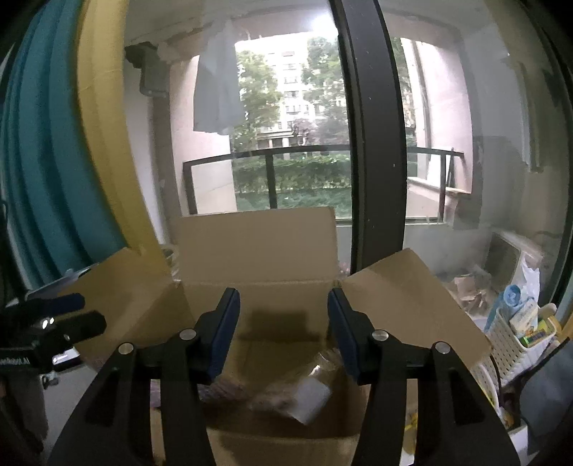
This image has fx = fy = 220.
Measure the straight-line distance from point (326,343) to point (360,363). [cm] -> 32.1 centimetres
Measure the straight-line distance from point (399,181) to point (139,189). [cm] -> 38.8 centimetres
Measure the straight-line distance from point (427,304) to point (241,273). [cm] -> 27.1 centimetres
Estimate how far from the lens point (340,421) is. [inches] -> 7.8 inches
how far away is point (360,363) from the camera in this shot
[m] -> 0.064 metres
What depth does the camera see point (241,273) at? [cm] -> 34.8 centimetres
